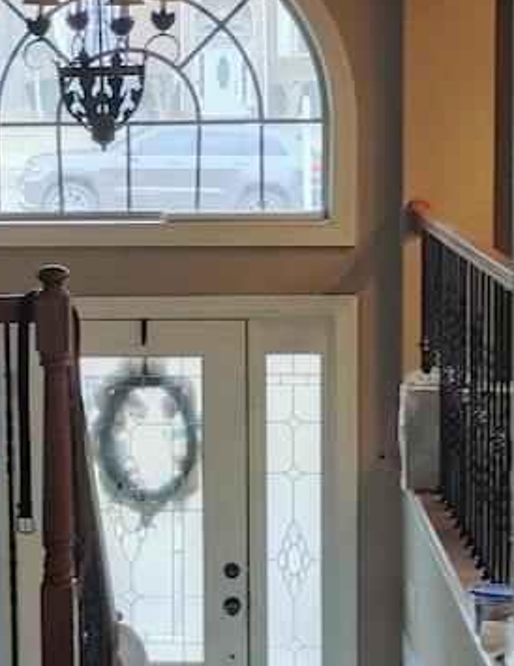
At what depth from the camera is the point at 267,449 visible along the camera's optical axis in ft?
18.4

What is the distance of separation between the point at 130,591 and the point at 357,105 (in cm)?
237

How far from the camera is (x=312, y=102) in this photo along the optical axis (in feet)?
17.6

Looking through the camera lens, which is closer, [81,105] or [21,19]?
[81,105]

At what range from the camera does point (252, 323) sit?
546cm

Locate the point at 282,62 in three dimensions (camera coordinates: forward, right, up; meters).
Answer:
(5.33, 0.12, 1.17)

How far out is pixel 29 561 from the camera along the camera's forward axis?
5.65m

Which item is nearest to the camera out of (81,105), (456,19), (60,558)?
(60,558)

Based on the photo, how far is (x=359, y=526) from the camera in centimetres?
557

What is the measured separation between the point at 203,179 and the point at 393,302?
38.2 inches

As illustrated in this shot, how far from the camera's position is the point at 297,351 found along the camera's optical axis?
5.48 metres

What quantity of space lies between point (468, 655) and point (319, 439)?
1755 mm

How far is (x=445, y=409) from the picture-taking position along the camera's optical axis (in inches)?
188

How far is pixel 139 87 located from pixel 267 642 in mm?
2802

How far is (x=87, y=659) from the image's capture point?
146 inches

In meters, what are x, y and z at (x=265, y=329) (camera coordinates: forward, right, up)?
(5.46, 0.04, 0.02)

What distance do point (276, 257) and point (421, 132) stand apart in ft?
2.67

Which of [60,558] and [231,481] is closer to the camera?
[60,558]

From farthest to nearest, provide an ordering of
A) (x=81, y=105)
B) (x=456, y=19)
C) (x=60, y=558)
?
(x=456, y=19), (x=81, y=105), (x=60, y=558)

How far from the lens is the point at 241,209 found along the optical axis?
17.9 feet

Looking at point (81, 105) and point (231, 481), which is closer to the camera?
point (81, 105)

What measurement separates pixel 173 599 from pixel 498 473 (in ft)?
7.65

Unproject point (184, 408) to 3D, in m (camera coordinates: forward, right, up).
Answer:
(5.59, -0.32, -0.33)
